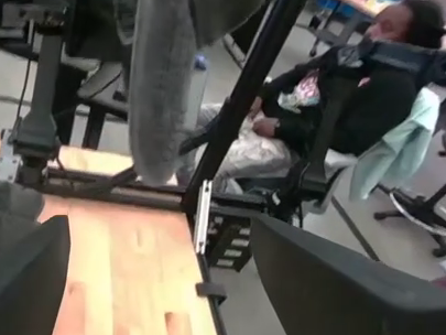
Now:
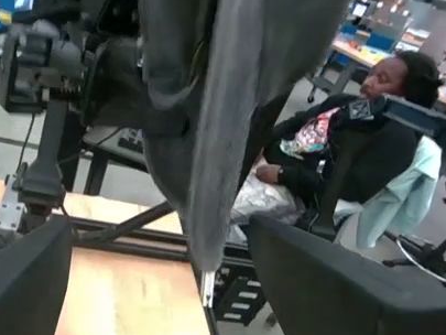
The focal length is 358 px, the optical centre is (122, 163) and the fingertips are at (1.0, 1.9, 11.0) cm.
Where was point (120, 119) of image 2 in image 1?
[101, 51]
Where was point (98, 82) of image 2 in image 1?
[79, 17]
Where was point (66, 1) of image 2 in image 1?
out of view
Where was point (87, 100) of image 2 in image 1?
[70, 35]
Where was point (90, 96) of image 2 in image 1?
[73, 31]
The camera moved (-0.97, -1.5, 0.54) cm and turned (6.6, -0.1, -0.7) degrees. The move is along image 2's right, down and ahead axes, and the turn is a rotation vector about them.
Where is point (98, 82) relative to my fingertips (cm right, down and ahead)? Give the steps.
In image 1: (79, 17)
Lens distortion: small
With the camera's turn undone = (79, 17) rotated by (-6.6, 0.1, 0.7) degrees = (83, 63)
Disparity in y = 63 - 82 = -19 px
Pixels from centre = 63 - 163 = -100 px
Depth = (focal length · move down - pixels from centre · move ahead) / disparity = (358 · (-1.5) - (-100) · 0.54) / (-19) = (-537 - (-54)) / (-19) = -483 / (-19) = 25.4 cm
Right of the camera = (x - centre x) · depth / focal length = (98 - 122) · 25.4 / 358 = -1.7 cm
Down from the camera = (y - centre y) · depth / focal length = (82 - 163) · 25.4 / 358 = -5.7 cm
Offset = (right, down, depth) - fingertips = (-1.7, -5.7, 25.4) - (1.0, 1.9, 11.0) = (-2.7, -7.6, 14.4) cm
Would closing now pinch that exact spot? no
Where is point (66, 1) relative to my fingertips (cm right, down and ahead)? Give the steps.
In image 1: out of view, so can't triangulate
Estimated depth ≈ 31.0 cm
Right of the camera = (x - centre x) · depth / focal length = (66 - 122) · 31.0 / 358 = -4.8 cm
Down from the camera = (y - centre y) · depth / focal length = (1 - 163) · 31.0 / 358 = -14.0 cm
Offset = (right, down, depth) - fingertips = (-4.8, -14.0, 31.0) - (1.0, 1.9, 11.0) = (-5.8, -15.9, 20.0) cm
Would closing now pinch that exact spot? no
